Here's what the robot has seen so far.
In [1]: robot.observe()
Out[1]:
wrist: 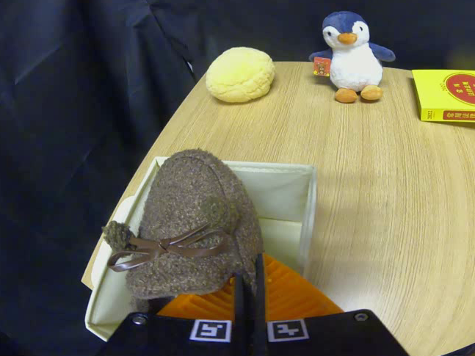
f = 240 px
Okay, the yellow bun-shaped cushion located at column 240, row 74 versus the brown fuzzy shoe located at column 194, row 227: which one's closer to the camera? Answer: the brown fuzzy shoe
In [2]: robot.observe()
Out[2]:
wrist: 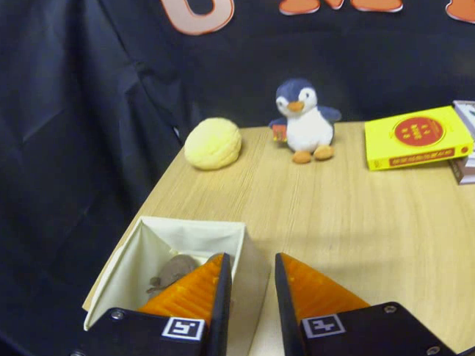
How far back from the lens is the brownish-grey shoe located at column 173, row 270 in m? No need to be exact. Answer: 0.39 m
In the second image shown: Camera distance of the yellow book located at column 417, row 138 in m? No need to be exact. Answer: 0.45 m
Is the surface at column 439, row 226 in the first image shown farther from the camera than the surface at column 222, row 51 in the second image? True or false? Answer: false
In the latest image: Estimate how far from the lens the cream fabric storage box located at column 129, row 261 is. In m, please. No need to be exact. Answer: 0.35 m
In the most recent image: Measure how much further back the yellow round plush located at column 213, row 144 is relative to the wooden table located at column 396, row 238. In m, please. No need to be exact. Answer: 0.27 m
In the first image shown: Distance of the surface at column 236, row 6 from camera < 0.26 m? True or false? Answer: false
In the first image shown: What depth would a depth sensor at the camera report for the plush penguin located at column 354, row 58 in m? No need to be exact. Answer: 0.40 m
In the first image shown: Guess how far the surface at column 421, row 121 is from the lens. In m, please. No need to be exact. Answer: 0.39 m
